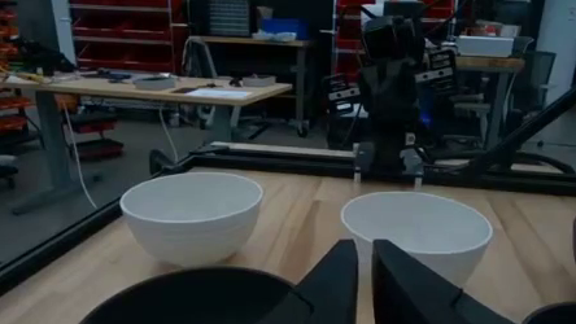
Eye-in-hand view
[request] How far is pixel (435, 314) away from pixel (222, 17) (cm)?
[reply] Pixel (435, 314) and pixel (222, 17) are 498.0 centimetres apart.
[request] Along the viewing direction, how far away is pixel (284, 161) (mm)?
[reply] Pixel (284, 161) lies at roughly 821 millimetres from the camera.
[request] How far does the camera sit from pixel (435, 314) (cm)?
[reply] In camera coordinates, pixel (435, 314) has a depth of 6.3 centimetres.
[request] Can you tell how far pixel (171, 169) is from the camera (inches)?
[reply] From where the picture was taken, pixel (171, 169) is about 29.6 inches away.
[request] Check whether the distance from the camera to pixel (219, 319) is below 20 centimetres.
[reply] nope
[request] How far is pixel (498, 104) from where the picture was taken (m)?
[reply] From the viewpoint of this photo, pixel (498, 104) is 2.555 metres away.
